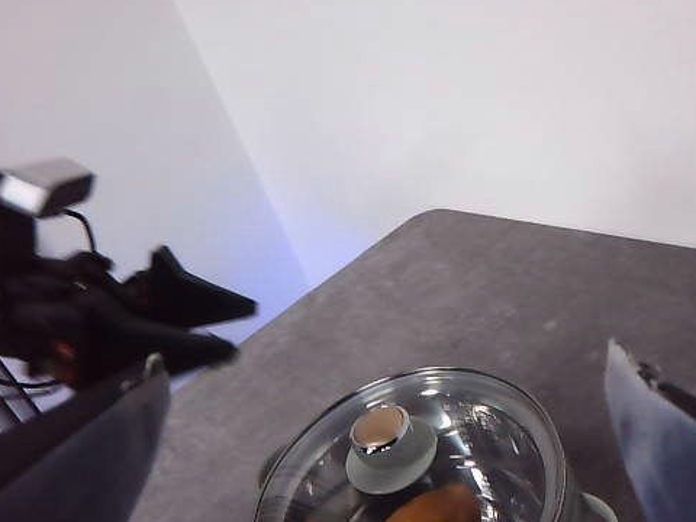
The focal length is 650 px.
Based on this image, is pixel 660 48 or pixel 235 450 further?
pixel 235 450

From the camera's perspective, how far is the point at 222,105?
62.61 inches

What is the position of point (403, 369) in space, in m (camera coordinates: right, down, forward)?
(0.070, 0.136, 0.818)

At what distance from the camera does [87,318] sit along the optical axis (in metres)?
0.38

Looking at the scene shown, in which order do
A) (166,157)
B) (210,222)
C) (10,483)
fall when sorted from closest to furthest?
(10,483) < (166,157) < (210,222)

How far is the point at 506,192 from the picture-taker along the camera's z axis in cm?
102.8

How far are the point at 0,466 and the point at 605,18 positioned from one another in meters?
0.80

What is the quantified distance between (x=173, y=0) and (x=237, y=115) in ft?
0.95

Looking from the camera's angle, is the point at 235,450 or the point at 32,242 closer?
the point at 32,242

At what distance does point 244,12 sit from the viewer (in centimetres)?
133.9

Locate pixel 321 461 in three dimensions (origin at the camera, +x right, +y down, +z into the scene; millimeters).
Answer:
(-23, 173, 570)

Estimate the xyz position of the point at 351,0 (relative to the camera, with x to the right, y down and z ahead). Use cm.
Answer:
(0.6, -43.1, 107.6)

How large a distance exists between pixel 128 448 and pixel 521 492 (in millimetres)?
490

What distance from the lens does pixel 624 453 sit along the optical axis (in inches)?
4.59

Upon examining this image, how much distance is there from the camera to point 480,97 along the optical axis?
96.7 centimetres

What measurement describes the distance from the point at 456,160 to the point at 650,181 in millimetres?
347

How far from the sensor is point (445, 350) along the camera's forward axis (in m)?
0.82

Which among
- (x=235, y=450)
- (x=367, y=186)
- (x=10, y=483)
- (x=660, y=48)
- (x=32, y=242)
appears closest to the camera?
(x=10, y=483)

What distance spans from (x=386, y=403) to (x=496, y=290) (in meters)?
0.36

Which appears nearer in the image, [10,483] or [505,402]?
[10,483]

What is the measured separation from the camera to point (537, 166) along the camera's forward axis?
0.95 meters

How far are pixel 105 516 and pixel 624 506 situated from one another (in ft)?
1.81

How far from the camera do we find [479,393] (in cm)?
54.7
